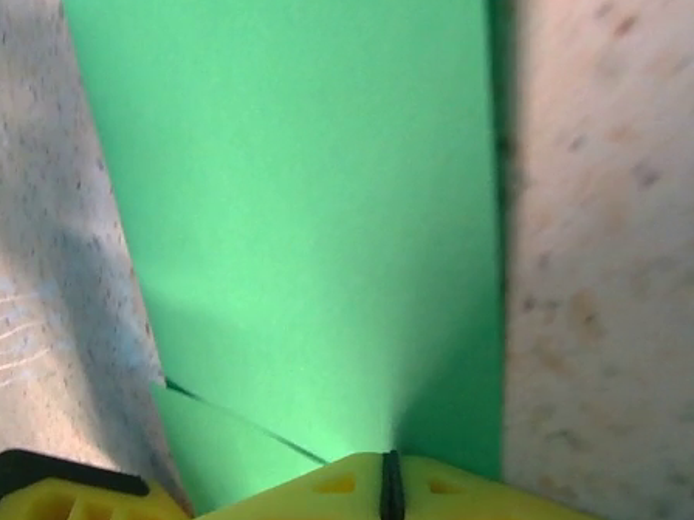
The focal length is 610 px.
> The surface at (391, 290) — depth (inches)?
3.3 in
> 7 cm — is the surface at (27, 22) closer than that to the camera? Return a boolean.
false
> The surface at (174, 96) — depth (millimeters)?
112 mm
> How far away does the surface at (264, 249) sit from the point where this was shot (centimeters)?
10.5 cm
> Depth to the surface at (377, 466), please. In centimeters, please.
8.3 cm
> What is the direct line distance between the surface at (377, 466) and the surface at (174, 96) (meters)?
0.074 m
